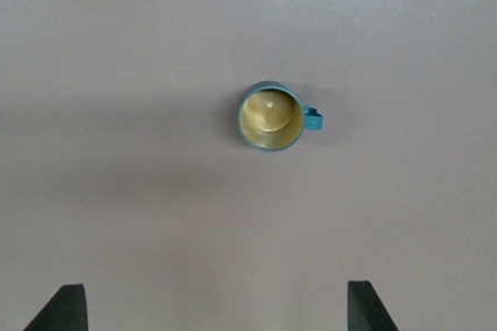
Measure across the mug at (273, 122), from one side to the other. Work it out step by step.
True span ≈ 9.1 cm
Edge pixels: (255, 147), (294, 95)
Span in pixels = √((294 − 255)² + (147 − 95)²) = 65 px
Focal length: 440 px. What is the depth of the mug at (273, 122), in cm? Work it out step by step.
Distance from the camera = focal length × true span ÷ span in pixels = 440 × 9.1 ÷ 65 = 61.6 cm
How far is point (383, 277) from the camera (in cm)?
68.1
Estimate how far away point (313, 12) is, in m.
0.602
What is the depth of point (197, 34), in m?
0.613
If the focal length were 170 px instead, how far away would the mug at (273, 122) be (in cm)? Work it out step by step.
Distance from the camera = focal length × true span ÷ span in pixels = 170 × 9.1 ÷ 65 = 23.8 cm
